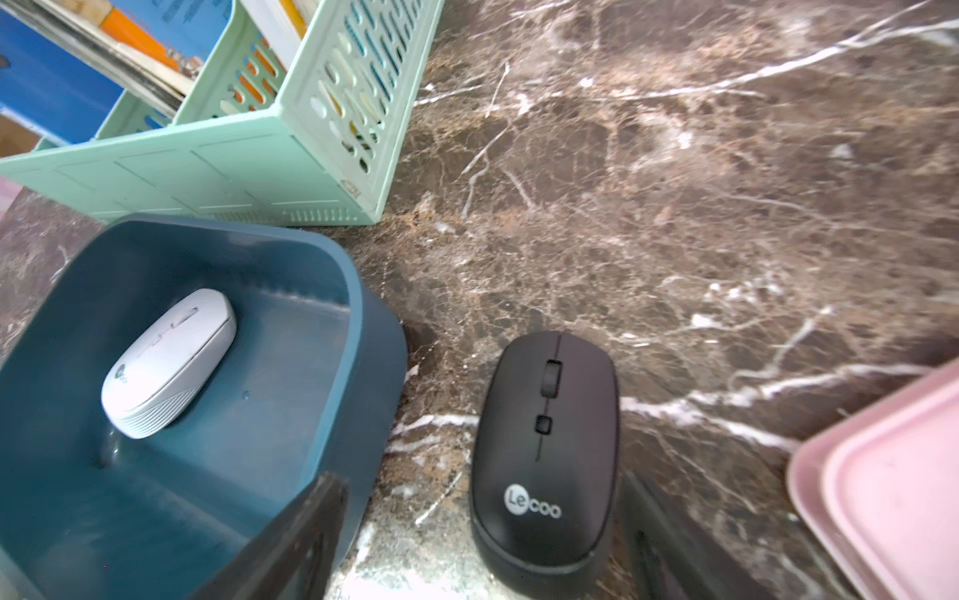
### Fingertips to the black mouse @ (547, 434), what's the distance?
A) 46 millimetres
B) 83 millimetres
A

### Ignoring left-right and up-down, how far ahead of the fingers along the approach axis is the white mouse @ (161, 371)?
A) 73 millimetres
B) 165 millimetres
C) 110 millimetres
C

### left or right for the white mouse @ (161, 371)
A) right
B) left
B

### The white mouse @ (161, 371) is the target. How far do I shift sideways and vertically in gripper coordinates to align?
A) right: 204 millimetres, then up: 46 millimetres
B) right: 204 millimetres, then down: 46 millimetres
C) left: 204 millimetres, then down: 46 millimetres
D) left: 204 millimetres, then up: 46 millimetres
C

